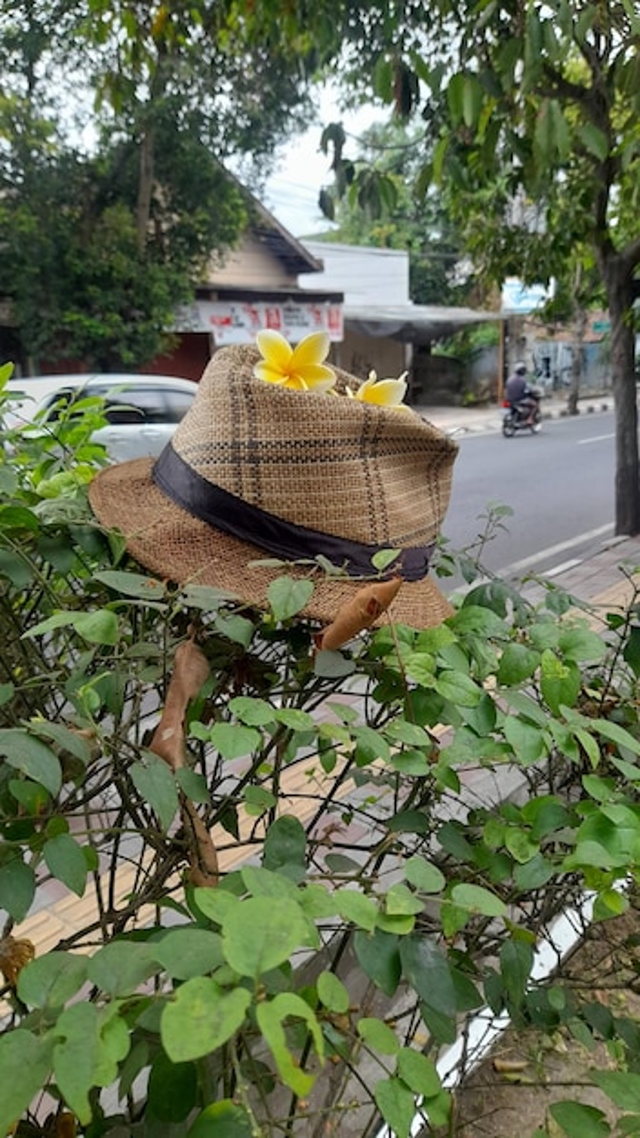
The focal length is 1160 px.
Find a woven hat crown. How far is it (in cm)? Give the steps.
Pixel: (319, 457)
Edges: (191, 409), (446, 504)
Size in pixels = sqrt((446 - 191)^2 + (504 - 409)^2) = 272 px
True size ≈ 18.6 cm
Depth = focal length * true size / size in pixels = 1160 * 18.6 / 272 = 79.3 cm
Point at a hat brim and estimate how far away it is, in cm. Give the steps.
Pixel: (224, 553)
Edges: (90, 499), (431, 626)
Size in pixels = sqrt((431 - 90)^2 + (626 - 499)^2) = 364 px
True size ≈ 24.8 cm
Depth = focal length * true size / size in pixels = 1160 * 24.8 / 364 = 79.0 cm
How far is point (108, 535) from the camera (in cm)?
76.4
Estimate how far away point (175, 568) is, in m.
0.77
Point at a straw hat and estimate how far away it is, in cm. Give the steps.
Pixel: (286, 493)
Edges: (97, 479), (446, 508)
Size in pixels = sqrt((446 - 97)^2 + (508 - 479)^2) = 350 px
True size ≈ 24.0 cm
Depth = focal length * true size / size in pixels = 1160 * 24.0 / 350 = 79.5 cm
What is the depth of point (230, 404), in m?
0.80
